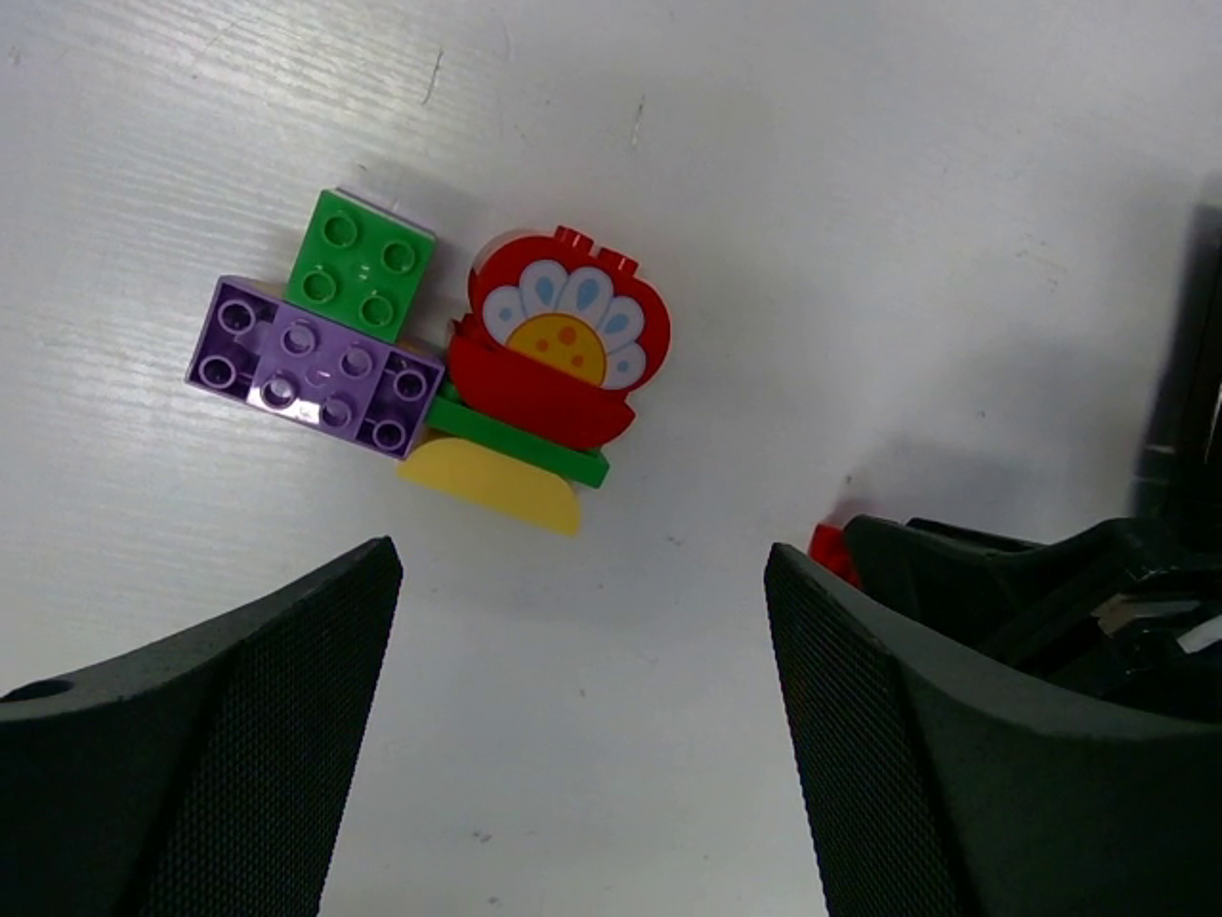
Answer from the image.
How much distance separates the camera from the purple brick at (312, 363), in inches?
8.2 inches.
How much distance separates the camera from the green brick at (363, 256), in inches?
7.9 inches.
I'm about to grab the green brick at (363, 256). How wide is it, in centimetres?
3.2 centimetres.
